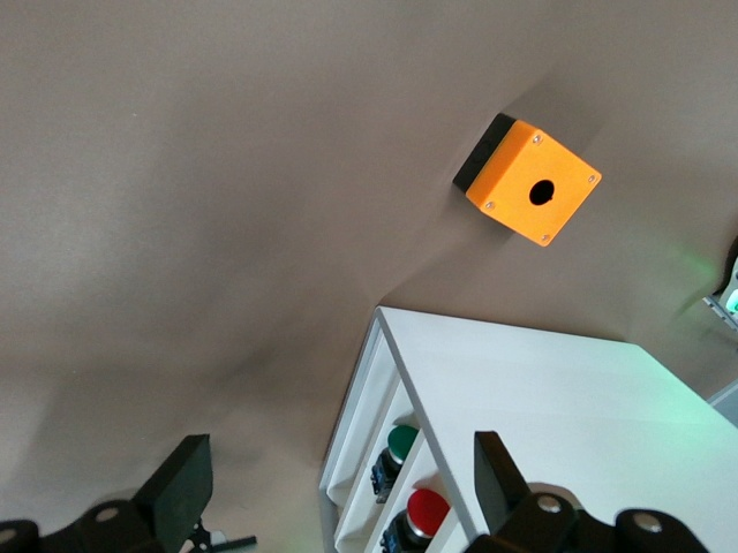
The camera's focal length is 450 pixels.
Question: Can you tell how far the button at (426, 508) is from the camera in centimeters? Format: JSON
Answer: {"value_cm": 36.2}

Question: On the wrist camera, does the arm need to shift up or down to be pointed dead at the button at (426, 508)? Format: JSON
Answer: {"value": "down"}

Question: In which lateral direction, left or right, does the button at (426, 508) sit relative to the gripper? Format: JSON
Answer: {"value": "right"}

